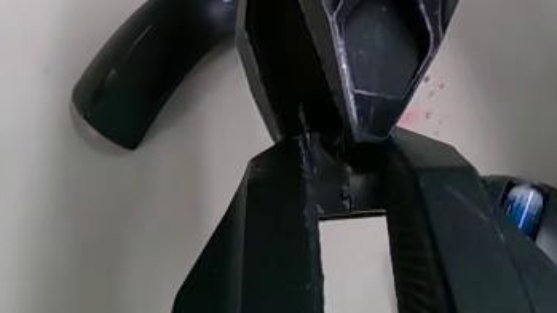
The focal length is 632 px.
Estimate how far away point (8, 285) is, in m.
0.261
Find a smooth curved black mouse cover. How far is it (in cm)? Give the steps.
Position in the image: (152, 65)
Opposite edges: (126, 20), (187, 74)
Span in the image = √((187 - 126)² + (74 - 20)²) = 81 px
Actual span ≈ 4.1 cm
Depth = focal length × actual span / span in the image = 632 × 4.1 / 81 = 32.0 cm
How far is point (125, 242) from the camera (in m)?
0.262
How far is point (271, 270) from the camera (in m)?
0.066
